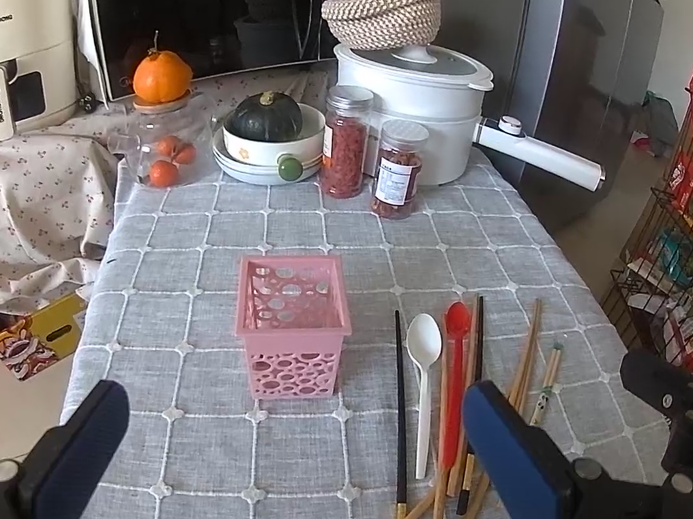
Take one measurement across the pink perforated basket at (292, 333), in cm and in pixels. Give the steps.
Actual size ≈ 11.8 cm
Edges: (291, 255), (294, 398)
Apparent size = √((294 − 291)² + (398 − 255)²) = 143 px
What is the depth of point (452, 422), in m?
0.29
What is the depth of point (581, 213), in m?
1.03
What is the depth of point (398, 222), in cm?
50.6
